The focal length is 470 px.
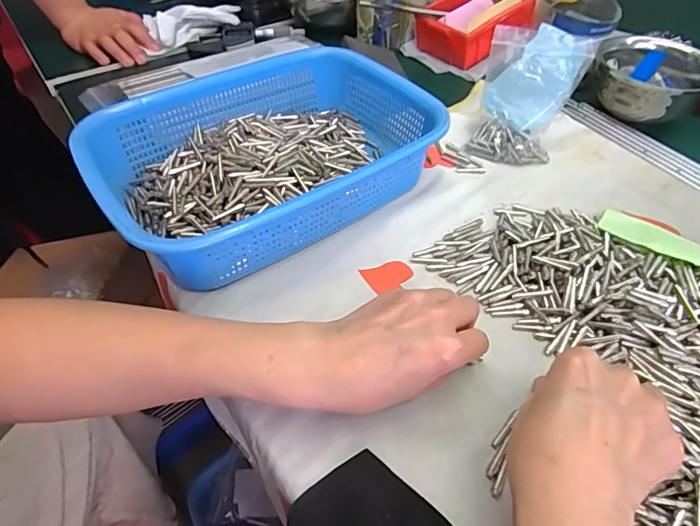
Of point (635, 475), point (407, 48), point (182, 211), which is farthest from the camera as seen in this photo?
point (407, 48)

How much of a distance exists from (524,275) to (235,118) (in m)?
0.316

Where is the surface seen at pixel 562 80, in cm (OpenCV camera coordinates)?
(20.2, -17.3, 43.6)

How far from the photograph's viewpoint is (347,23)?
2.190 ft

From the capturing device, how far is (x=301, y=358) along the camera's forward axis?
0.263 meters

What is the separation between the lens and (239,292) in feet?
1.210

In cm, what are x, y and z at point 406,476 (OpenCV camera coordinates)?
(3.3, 12.3, 27.4)

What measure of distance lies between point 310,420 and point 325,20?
1.899ft

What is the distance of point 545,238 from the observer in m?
0.385

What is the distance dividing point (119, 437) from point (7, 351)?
486 millimetres

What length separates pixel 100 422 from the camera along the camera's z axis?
2.073 ft

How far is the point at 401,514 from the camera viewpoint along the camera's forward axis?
0.861ft

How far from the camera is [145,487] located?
0.736 metres

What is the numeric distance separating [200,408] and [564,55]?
891mm

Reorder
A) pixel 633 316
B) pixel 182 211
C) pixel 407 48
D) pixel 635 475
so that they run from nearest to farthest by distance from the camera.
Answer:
pixel 635 475 → pixel 633 316 → pixel 182 211 → pixel 407 48

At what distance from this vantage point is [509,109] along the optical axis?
1.532 ft

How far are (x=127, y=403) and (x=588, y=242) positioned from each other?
0.348 m

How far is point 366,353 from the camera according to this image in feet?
0.860

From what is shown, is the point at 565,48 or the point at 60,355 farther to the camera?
the point at 565,48

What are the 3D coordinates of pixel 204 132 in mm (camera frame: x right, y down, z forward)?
(-144, -129, 469)

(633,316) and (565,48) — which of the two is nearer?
(633,316)

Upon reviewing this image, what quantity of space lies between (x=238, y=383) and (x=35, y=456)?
44.2cm

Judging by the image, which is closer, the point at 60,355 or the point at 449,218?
the point at 60,355
